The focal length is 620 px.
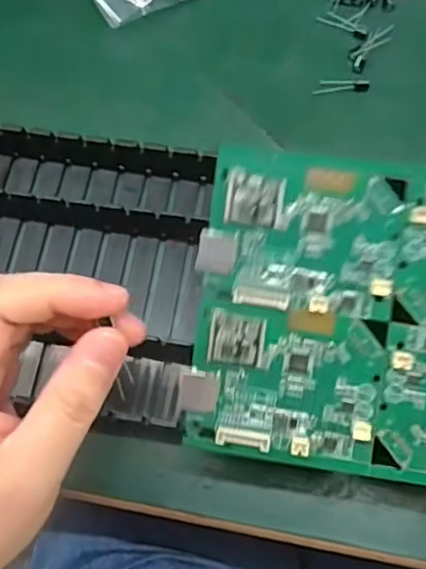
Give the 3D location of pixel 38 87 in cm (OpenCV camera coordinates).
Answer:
(-10.6, -11.9, 36.9)

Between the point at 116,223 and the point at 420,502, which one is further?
the point at 116,223

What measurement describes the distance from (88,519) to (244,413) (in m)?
0.284

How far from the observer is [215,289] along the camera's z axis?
0.786 feet

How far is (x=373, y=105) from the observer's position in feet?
1.147

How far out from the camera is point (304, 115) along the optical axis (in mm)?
349

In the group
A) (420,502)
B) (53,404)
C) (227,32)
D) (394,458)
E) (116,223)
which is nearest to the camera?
(53,404)

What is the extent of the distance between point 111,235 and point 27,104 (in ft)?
0.336

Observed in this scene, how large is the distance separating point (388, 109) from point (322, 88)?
40 millimetres

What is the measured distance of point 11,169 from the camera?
0.346m

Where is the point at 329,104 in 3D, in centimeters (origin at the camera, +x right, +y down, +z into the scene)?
(6.7, -10.4, 35.0)

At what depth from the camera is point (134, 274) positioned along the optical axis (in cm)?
32.4

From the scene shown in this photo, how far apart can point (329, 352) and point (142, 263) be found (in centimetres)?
12.7

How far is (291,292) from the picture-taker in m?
0.235

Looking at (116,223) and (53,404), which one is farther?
(116,223)

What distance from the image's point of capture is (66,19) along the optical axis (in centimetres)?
38.3

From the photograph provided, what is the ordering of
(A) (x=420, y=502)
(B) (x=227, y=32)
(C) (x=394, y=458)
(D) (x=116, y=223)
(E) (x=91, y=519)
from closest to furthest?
(C) (x=394, y=458) → (A) (x=420, y=502) → (D) (x=116, y=223) → (B) (x=227, y=32) → (E) (x=91, y=519)

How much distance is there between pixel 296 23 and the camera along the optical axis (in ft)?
1.208

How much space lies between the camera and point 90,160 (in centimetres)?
34.6

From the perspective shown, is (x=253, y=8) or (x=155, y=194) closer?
(x=155, y=194)

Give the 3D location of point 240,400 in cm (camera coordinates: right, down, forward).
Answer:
(1.0, 4.4, 24.1)

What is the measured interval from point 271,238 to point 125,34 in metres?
0.213

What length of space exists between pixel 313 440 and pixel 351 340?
41 millimetres
